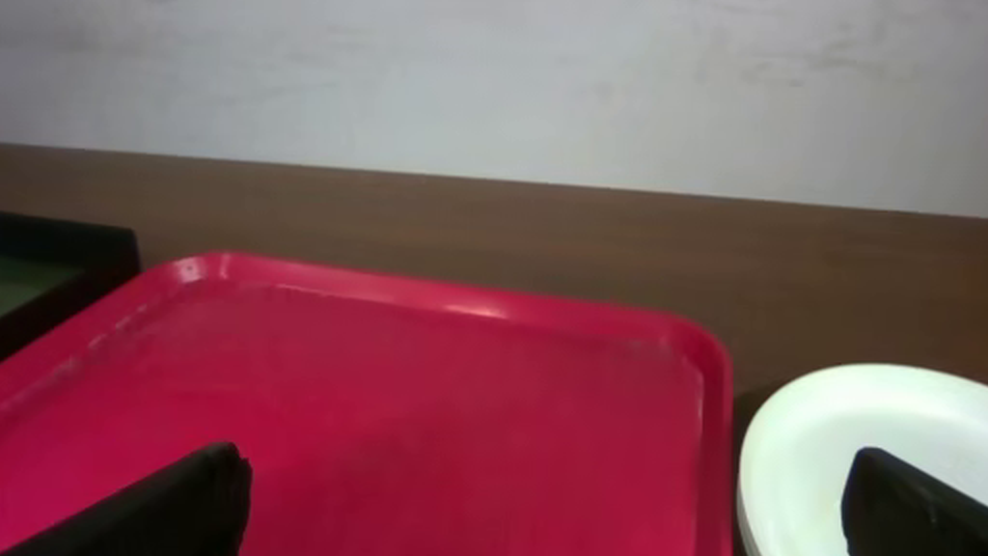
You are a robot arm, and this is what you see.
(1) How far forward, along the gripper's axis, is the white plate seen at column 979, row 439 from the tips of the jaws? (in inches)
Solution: about 6.8 in
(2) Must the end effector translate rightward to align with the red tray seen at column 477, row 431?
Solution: no
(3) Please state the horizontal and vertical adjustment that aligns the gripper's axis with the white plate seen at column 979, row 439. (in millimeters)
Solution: right 219 mm / down 147 mm
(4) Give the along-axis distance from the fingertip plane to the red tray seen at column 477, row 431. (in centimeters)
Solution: about 19.3 cm
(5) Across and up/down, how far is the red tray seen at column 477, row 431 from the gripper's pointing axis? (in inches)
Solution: left 1.4 in / down 6.2 in
